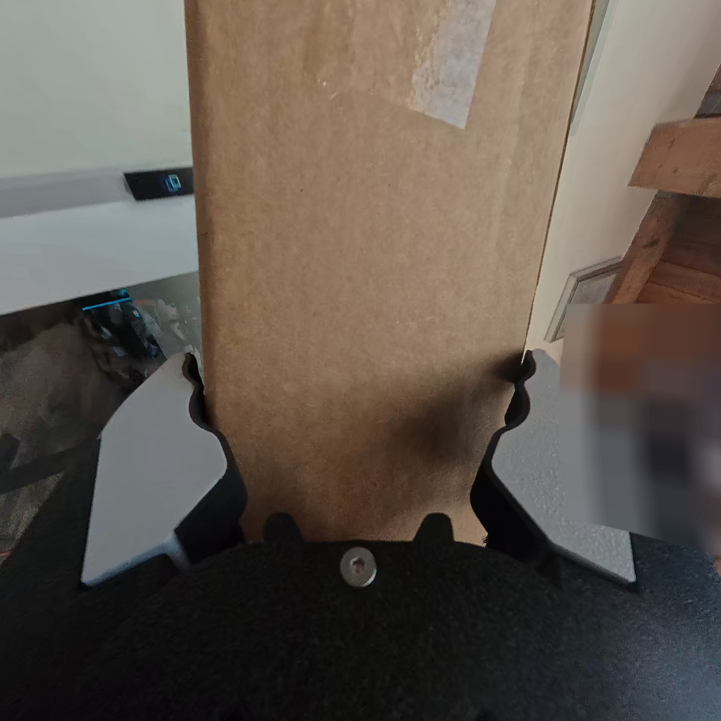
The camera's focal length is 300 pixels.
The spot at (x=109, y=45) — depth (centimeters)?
54.2 centimeters
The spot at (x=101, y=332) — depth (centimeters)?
255.5 centimeters
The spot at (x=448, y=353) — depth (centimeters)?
10.3 centimeters
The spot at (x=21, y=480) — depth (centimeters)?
130.9 centimeters
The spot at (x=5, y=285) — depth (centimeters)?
61.6 centimeters
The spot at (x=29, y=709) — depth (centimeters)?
3.9 centimeters
